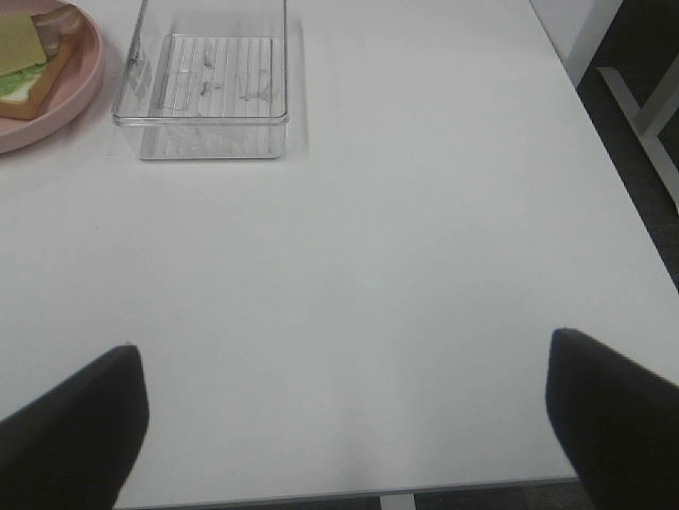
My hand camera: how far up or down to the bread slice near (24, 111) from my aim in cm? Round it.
Up: 1 cm.
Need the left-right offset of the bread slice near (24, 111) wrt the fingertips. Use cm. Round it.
Left: 25 cm.
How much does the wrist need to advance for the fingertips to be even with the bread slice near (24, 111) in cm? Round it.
35 cm.
